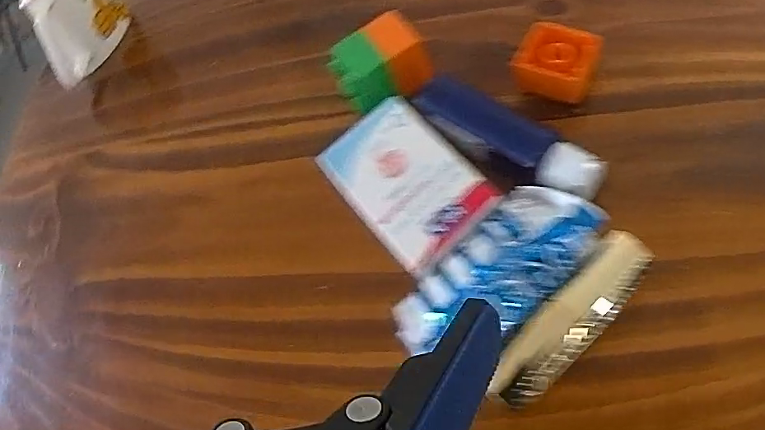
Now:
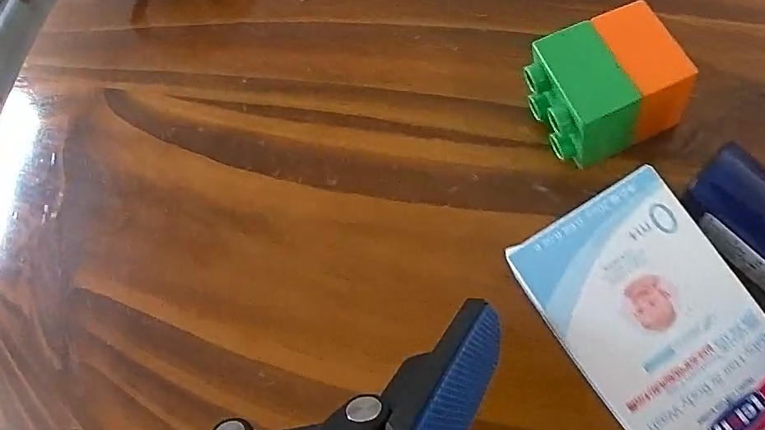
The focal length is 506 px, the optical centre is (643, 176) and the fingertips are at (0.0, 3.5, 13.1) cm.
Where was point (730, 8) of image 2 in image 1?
[474, 3]
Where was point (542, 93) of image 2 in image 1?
[341, 75]
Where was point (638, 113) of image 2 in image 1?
[390, 71]
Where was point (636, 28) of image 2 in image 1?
[387, 25]
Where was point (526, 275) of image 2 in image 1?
[328, 164]
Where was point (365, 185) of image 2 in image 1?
[258, 158]
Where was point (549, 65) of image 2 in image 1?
[342, 59]
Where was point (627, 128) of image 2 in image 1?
[386, 82]
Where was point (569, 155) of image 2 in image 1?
[364, 109]
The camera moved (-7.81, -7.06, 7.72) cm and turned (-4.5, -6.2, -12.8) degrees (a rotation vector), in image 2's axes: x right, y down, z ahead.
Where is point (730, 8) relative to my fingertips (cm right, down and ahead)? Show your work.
Match in image 1: (474, 3)
Lens distortion: too large to triangulate
Depth by eye ~ 19.4 cm
Right of the camera ~ 3.5 cm
Down from the camera ~ -6.7 cm
Offset = (right, down, depth) - fingertips = (3.5, -6.7, 19.4) - (0.0, 3.5, 13.1) = (3.5, -10.2, 6.3) cm
Between the fingers? no
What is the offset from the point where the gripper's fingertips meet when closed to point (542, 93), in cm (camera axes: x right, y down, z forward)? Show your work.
Match in image 1: (341, 75)
Lens distortion: too large to triangulate
Depth by eye ~ 14.3 cm
Right of the camera = (x - centre x) * depth / focal length = (542 - 643) * 14.3 / 506 = -2.9 cm
Down from the camera = (y - centre y) * depth / focal length = (93 - 176) * 14.3 / 506 = -2.3 cm
Offset = (right, down, depth) - fingertips = (-2.9, -2.3, 14.3) - (0.0, 3.5, 13.1) = (-2.9, -5.8, 1.2) cm
Between the fingers? no
